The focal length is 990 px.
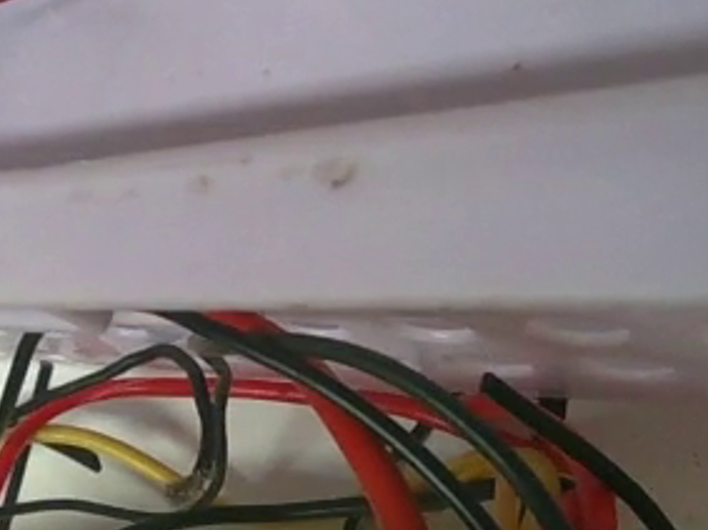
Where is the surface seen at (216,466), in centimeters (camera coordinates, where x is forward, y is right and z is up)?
(14.8, -2.1, -3.1)

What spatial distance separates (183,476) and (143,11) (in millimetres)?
101

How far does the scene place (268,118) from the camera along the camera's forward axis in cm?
17.6

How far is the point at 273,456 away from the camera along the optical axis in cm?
15.0

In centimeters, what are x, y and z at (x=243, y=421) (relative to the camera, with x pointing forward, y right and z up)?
(15.5, -1.8, -2.5)

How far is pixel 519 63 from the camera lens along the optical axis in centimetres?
15.3

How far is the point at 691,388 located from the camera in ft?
0.380

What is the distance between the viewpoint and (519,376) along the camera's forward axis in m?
0.119

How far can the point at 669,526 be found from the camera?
0.112 m

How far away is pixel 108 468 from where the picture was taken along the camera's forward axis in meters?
0.166

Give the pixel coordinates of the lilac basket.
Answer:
(426,198)

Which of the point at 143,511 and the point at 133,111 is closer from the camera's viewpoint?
the point at 143,511

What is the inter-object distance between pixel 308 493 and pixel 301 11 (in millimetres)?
87

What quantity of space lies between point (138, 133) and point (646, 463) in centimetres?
11.6

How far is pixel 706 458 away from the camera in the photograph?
12.0 cm
